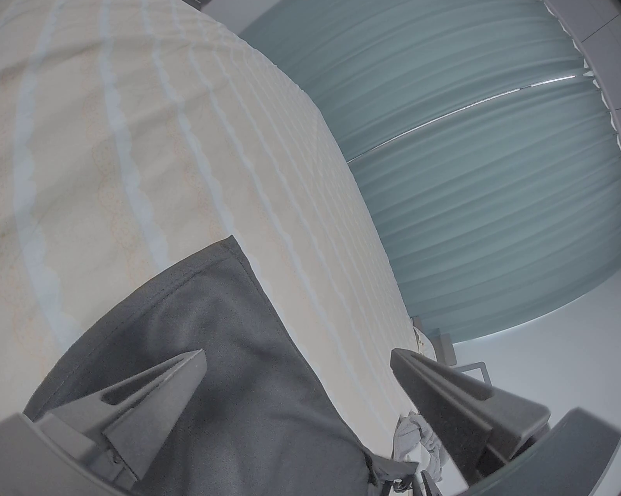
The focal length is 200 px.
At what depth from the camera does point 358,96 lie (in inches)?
47.49

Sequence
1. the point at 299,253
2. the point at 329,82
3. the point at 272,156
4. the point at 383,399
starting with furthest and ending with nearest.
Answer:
the point at 329,82
the point at 383,399
the point at 272,156
the point at 299,253

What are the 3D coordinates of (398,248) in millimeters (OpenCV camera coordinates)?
(645, -3, 1427)

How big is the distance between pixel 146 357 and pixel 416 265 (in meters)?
1.59

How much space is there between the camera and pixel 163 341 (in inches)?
3.68

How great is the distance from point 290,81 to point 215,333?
986 millimetres

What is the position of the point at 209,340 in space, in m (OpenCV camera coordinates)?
(-0.067, 0.062, 0.117)

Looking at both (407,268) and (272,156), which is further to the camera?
(407,268)

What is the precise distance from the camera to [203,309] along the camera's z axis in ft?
0.41

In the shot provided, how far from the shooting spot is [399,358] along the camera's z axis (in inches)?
3.23

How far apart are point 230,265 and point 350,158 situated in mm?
1406

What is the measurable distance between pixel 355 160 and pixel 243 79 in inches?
45.19

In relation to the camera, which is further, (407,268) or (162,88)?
(407,268)

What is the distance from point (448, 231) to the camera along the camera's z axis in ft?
4.13

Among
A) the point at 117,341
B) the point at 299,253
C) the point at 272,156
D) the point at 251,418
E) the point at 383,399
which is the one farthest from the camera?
the point at 383,399

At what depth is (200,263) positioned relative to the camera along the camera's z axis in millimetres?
144

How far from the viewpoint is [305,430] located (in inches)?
6.19

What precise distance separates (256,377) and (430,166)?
4.907 feet

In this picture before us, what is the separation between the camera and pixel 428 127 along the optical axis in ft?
3.66

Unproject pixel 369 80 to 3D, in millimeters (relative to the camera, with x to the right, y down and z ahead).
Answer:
(422, -1163, 1142)

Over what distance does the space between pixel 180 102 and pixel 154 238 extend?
6.58 inches

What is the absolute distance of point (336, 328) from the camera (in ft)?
0.99

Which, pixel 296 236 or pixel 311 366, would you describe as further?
pixel 296 236
